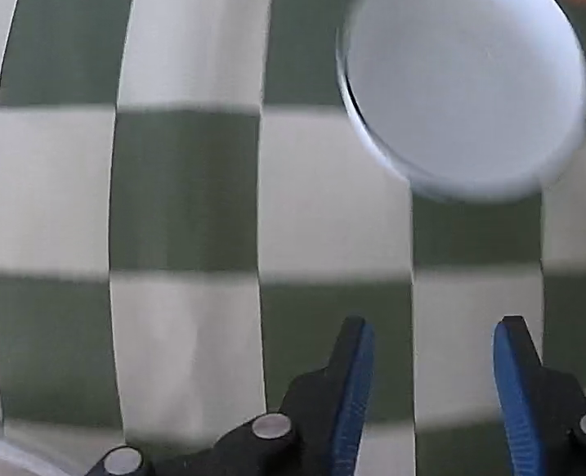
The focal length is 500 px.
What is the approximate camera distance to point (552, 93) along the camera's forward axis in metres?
0.20

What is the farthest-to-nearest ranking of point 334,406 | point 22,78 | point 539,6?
point 22,78 > point 539,6 > point 334,406

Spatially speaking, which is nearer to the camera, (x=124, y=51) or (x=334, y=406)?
(x=334, y=406)

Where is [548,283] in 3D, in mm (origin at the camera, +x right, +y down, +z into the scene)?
(139, 27, 249)

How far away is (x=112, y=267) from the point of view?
23.6 cm

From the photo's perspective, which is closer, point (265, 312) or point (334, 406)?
point (334, 406)

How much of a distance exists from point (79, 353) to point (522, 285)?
236 mm

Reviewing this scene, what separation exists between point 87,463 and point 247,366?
4.28 inches

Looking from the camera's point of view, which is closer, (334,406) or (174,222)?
(334,406)

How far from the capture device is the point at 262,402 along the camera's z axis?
0.24m

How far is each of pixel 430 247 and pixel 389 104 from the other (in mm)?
86

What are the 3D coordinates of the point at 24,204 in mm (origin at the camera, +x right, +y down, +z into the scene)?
(-141, -14, 233)

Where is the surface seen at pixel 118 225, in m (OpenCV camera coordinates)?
(-0.087, -0.005, 0.236)

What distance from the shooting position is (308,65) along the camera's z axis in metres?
0.24

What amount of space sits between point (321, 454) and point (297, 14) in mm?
220

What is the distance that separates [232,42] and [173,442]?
0.20 m

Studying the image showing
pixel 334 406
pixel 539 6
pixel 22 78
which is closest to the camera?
pixel 334 406

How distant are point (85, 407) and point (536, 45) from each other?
0.936ft

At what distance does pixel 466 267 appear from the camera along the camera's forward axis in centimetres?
24.7

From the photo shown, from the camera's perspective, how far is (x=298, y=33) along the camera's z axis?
0.790 ft

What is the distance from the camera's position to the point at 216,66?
23.8 centimetres

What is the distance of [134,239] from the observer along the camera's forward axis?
0.24 meters

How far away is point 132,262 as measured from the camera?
0.775 feet
